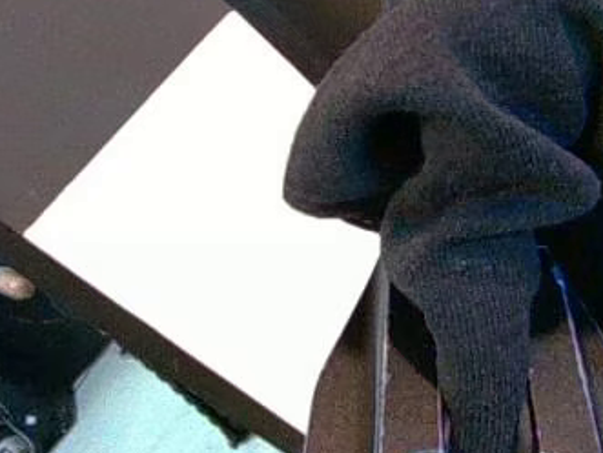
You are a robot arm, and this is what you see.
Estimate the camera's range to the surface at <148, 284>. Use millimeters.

Somewhere near 846 millimeters.

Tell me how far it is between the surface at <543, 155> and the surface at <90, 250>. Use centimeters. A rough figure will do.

That's roughly 79 centimeters.

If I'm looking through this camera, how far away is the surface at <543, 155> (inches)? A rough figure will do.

About 3 inches.

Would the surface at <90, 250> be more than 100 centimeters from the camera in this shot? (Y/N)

N

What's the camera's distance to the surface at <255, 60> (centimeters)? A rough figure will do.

It's 84 centimeters away.

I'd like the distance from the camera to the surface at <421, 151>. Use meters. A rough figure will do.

Close to 0.08 meters.

